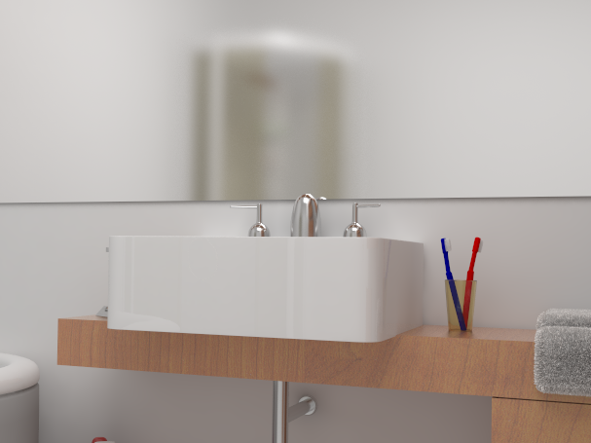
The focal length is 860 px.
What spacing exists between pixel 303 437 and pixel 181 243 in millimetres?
769

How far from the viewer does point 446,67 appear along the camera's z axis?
2305mm

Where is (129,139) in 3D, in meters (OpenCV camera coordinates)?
(-0.50, -0.25, 2.60)

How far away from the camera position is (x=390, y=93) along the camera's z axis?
7.71 ft

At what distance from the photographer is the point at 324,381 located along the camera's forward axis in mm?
2008

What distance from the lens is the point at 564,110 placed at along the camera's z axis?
2.21 metres

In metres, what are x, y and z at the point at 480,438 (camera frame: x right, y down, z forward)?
(0.47, 0.56, 2.24)

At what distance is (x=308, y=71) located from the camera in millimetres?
2425

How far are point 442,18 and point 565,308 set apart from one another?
81 centimetres

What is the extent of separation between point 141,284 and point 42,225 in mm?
871

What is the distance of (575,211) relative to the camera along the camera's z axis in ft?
7.21

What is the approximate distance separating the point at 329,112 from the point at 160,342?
78 cm

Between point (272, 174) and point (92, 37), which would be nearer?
point (272, 174)

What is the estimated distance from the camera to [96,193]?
8.61ft

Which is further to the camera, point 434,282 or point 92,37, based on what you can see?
point 92,37

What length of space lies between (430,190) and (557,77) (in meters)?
0.42

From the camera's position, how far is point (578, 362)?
5.91ft

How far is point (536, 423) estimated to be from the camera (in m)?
1.86

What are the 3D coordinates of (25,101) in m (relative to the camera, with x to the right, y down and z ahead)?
(-0.86, -0.38, 2.72)

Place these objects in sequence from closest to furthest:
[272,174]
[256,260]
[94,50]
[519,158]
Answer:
[256,260] < [519,158] < [272,174] < [94,50]

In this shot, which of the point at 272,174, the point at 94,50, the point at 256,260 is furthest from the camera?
the point at 94,50

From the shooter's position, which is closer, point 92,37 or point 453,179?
point 453,179

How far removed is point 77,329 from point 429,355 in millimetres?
915
